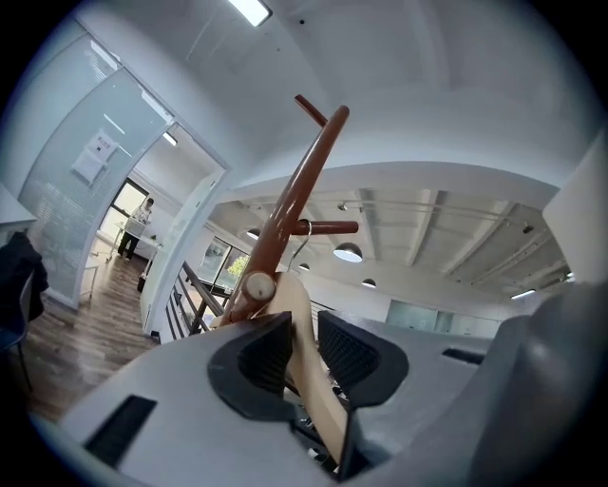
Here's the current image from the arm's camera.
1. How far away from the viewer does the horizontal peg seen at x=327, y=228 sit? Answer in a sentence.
It's about 0.18 metres away.
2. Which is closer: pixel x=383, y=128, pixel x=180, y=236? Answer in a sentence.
That's pixel x=383, y=128.
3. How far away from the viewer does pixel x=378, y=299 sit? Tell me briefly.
Roughly 5.08 metres.
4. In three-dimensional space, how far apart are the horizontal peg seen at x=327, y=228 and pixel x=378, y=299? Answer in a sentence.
My estimate is 6.11 metres.
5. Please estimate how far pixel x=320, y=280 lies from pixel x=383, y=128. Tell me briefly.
Just about 6.26 metres.
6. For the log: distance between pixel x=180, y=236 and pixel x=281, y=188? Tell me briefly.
About 1.31 metres.
